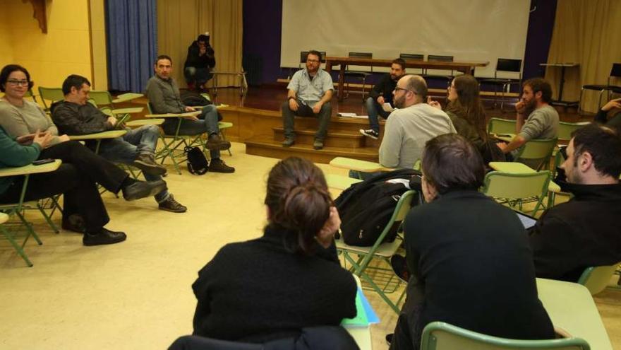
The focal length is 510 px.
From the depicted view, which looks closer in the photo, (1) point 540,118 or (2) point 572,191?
(2) point 572,191

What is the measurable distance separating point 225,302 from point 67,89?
331 centimetres

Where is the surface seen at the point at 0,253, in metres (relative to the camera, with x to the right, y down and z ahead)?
(-1.89, 0.48, 3.14)

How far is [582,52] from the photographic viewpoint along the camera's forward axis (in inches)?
360

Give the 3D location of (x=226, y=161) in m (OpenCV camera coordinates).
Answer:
(-0.96, -0.15, 5.88)

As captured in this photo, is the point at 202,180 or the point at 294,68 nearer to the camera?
the point at 202,180

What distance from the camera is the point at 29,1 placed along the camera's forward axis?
22.9ft

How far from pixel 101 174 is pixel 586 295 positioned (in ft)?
9.24

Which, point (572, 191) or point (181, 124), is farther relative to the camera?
point (181, 124)

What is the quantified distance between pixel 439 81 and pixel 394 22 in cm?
148

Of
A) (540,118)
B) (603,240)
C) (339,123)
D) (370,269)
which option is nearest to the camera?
(603,240)

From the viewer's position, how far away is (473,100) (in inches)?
145

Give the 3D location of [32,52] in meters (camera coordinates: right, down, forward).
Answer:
(-3.91, -1.72, 7.26)

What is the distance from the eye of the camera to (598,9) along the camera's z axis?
28.9 ft

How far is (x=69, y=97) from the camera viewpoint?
13.0 feet

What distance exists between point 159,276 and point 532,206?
11.0 ft

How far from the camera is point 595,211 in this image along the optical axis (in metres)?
1.91

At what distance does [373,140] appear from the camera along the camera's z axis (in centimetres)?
646

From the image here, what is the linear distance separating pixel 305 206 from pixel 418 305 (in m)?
0.61

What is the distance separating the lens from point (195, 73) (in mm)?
8945

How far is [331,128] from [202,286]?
5.25 m

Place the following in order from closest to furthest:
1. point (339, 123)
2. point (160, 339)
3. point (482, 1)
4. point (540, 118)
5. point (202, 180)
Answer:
point (160, 339)
point (540, 118)
point (202, 180)
point (339, 123)
point (482, 1)

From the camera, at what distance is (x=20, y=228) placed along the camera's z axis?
3572 mm
